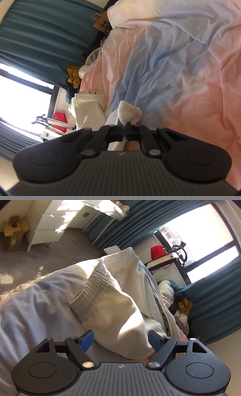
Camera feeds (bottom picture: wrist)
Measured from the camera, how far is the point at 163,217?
1.197 meters

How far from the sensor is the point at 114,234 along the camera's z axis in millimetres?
1585

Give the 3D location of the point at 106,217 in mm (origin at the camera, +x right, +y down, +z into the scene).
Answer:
(-266, -1472, 1445)

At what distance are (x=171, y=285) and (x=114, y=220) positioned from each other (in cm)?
133.1

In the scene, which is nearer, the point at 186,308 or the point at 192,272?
the point at 186,308

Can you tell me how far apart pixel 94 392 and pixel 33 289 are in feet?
0.756

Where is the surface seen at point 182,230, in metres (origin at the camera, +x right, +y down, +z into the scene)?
(0.987, -1.233, 1.344)

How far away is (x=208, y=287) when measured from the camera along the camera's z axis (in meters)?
1.375

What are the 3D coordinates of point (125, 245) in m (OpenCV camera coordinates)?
(0.051, -0.943, 1.610)

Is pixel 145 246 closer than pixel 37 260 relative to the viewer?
No

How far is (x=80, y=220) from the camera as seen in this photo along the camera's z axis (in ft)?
4.293

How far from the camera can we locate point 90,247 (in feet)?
5.301

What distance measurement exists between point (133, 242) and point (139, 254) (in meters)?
0.235

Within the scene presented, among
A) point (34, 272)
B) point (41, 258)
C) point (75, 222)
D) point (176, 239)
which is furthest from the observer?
point (176, 239)

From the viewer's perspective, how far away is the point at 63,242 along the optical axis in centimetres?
118.6

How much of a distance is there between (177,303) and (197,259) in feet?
3.072

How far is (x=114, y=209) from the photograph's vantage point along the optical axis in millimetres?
1014

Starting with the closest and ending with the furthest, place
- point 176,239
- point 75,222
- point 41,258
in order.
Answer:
point 41,258 → point 75,222 → point 176,239

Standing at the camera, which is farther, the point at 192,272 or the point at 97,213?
the point at 192,272

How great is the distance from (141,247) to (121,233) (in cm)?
40.5

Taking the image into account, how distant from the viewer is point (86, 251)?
1.507 m

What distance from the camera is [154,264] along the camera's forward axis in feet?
3.496

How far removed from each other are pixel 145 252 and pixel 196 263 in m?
0.902
